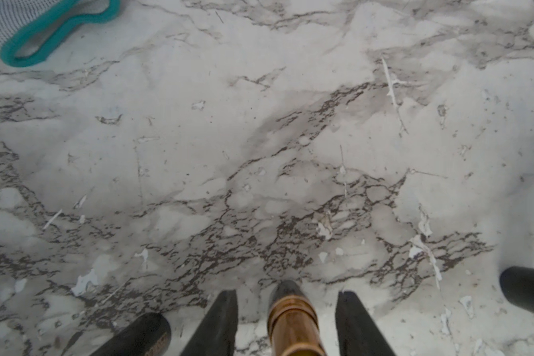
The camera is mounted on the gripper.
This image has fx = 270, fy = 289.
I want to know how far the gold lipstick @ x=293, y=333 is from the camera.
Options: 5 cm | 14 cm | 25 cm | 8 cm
8 cm
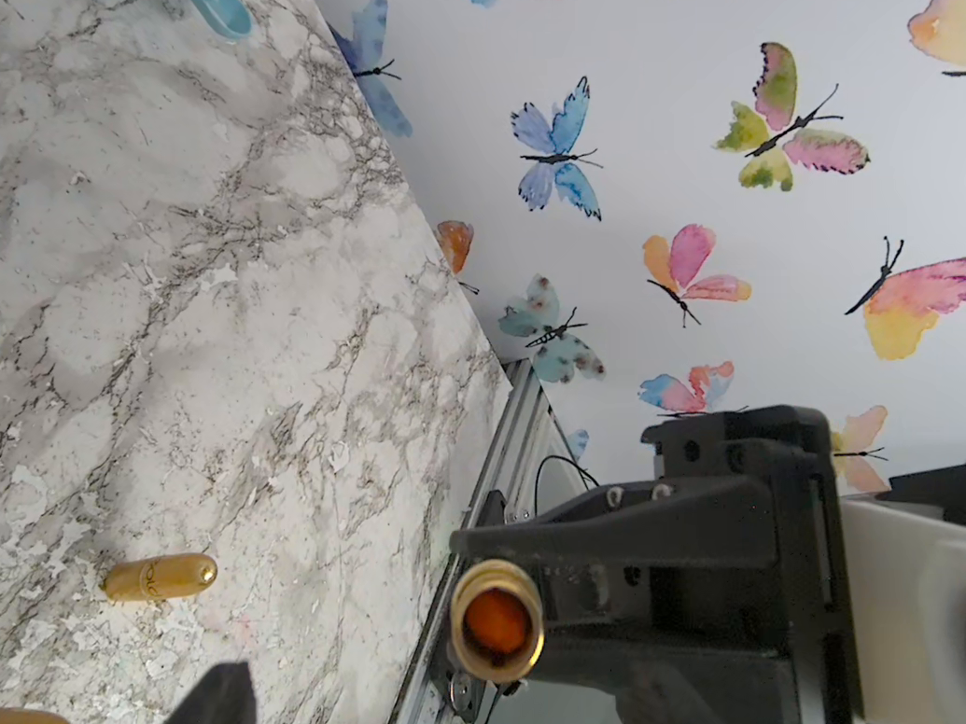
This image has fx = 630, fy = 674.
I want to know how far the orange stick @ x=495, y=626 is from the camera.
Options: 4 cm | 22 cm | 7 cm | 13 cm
13 cm
